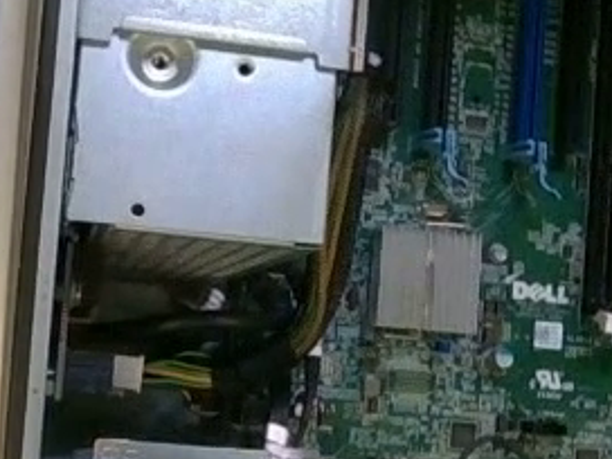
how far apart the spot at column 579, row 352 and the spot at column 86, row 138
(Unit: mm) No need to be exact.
about 264 mm
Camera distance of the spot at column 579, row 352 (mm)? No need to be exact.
about 394 mm
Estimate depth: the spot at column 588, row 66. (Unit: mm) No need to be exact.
about 409 mm
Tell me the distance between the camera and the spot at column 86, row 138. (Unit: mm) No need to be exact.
about 203 mm
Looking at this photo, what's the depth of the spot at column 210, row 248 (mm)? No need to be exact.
about 230 mm
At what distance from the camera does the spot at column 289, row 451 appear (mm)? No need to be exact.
about 294 mm
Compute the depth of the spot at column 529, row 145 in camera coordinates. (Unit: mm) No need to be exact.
about 382 mm
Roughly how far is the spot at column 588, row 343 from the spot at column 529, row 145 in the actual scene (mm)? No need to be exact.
about 89 mm
